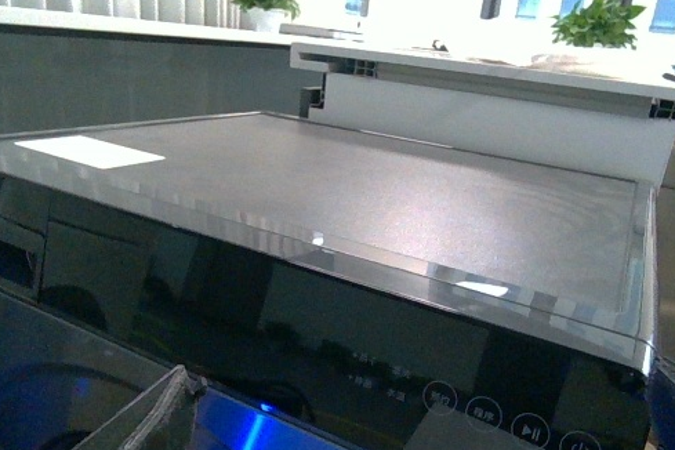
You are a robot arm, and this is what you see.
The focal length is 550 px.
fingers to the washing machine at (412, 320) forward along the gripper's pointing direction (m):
0.15
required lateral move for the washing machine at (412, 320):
right
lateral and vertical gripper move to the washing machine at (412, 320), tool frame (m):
0.02 to the right, then 0.10 down
